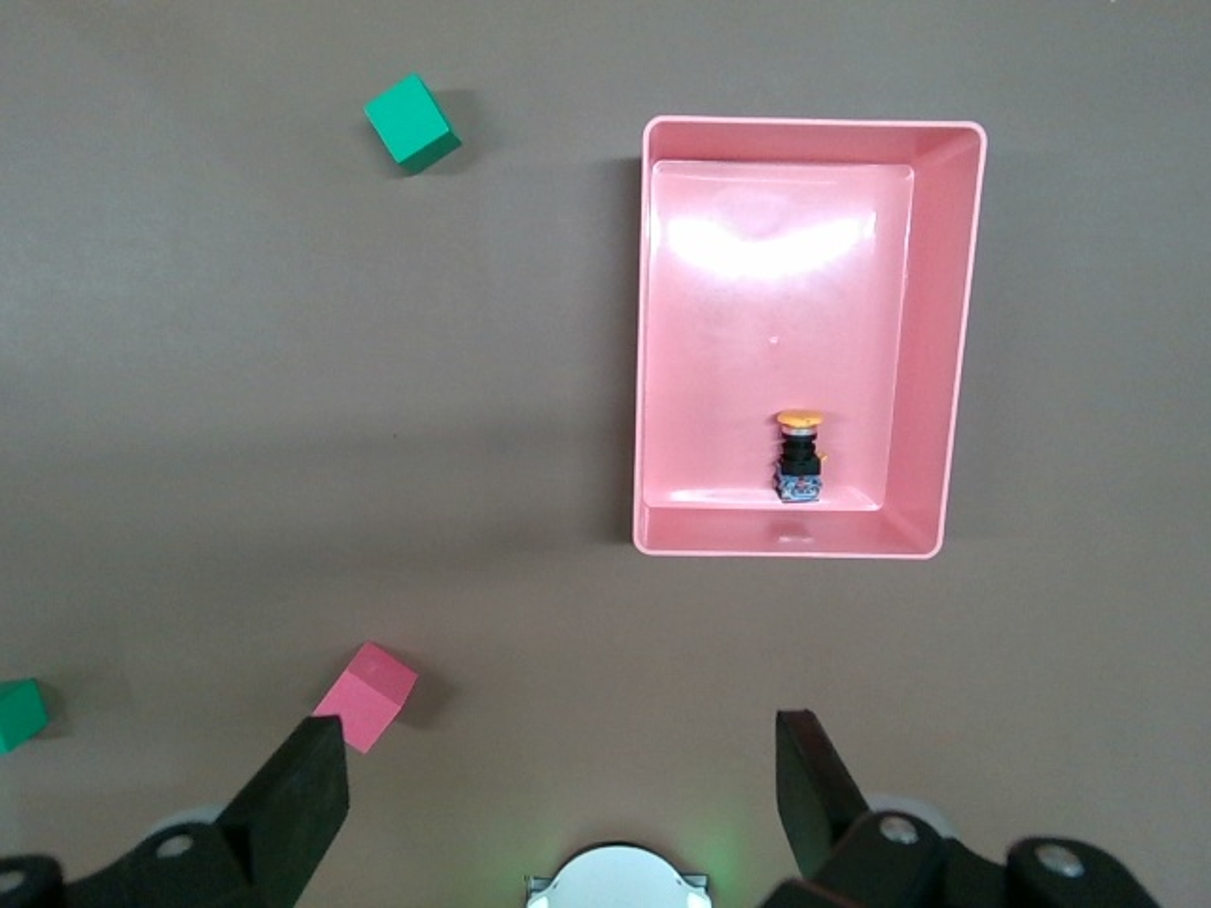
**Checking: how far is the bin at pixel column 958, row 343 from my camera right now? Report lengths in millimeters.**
545 mm

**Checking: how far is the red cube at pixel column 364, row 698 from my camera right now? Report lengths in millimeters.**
642 mm

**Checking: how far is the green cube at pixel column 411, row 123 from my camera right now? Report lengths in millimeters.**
556 mm

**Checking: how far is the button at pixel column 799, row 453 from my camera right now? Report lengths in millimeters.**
629 mm

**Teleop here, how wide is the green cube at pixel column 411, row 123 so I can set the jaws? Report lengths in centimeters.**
5 cm

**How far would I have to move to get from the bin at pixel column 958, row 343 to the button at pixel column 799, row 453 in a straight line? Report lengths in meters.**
0.15 m

